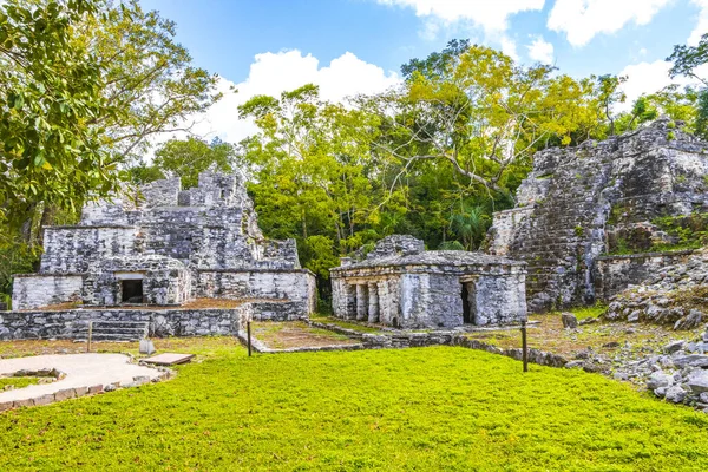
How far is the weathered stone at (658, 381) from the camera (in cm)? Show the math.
Endpoints: (646, 382), (673, 377)
True size ≈ 28.7 cm
Apparent size = sqrt((673 - 646)^2 + (382 - 377)^2) = 27 px
Focal length ≈ 480 px
Distance = focal length * true size / apparent size = 480 * 28.7 / 27 = 510.2 cm
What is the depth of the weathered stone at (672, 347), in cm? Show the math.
Endpoints: (662, 351), (685, 342)
True size ≈ 30.4 cm
Apparent size = sqrt((685 - 662)^2 + (351 - 342)^2) = 25 px
Distance = focal length * true size / apparent size = 480 * 30.4 / 25 = 583.7 cm
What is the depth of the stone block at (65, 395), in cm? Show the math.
Endpoints: (54, 397), (75, 391)
True size ≈ 26.3 cm
Apparent size = sqrt((75 - 54)^2 + (397 - 391)^2) = 22 px
Distance = focal length * true size / apparent size = 480 * 26.3 / 22 = 573.8 cm
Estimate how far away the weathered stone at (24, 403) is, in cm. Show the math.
Endpoints: (13, 404), (34, 402)
True size ≈ 23.5 cm
Apparent size = sqrt((34 - 13)^2 + (404 - 402)^2) = 21 px
Distance = focal length * true size / apparent size = 480 * 23.5 / 21 = 537.1 cm
